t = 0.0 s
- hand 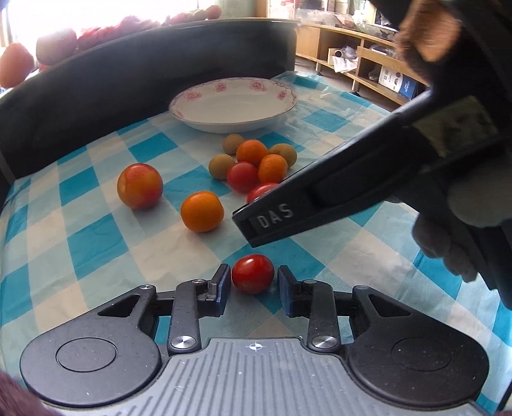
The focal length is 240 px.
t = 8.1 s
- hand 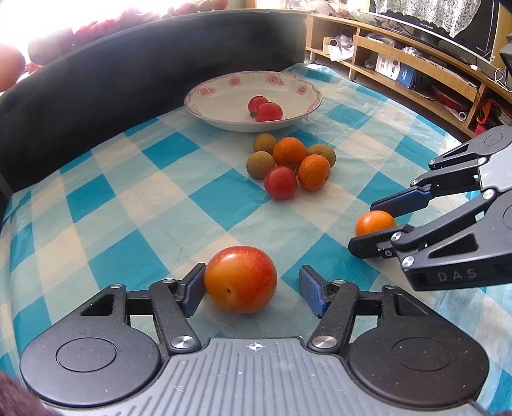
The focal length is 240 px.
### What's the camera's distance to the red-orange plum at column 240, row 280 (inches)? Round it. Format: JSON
{"value_in": 5}

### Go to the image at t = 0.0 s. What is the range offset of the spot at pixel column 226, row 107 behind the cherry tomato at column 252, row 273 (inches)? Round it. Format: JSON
{"value_in": 8}

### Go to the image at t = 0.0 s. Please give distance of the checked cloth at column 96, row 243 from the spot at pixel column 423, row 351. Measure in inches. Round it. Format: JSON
{"value_in": 9}

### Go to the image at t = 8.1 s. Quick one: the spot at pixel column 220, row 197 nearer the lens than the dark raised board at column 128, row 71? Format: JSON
{"value": true}

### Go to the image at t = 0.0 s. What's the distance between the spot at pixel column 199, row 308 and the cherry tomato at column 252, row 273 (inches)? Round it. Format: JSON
{"value_in": 2}

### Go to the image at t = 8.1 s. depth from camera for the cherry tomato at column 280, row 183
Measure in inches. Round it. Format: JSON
{"value_in": 8}

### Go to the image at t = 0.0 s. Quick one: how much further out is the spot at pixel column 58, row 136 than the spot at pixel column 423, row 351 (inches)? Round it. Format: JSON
{"value_in": 9}

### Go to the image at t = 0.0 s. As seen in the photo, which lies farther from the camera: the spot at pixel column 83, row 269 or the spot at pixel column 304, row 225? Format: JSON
{"value": "spot at pixel column 83, row 269"}

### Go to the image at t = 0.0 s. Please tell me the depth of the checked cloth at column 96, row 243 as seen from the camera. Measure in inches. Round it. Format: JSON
{"value_in": 7}

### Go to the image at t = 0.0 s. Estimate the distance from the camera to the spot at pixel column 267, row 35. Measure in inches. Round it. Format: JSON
{"value_in": 14}

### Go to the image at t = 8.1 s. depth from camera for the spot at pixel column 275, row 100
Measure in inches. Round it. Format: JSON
{"value_in": 13}

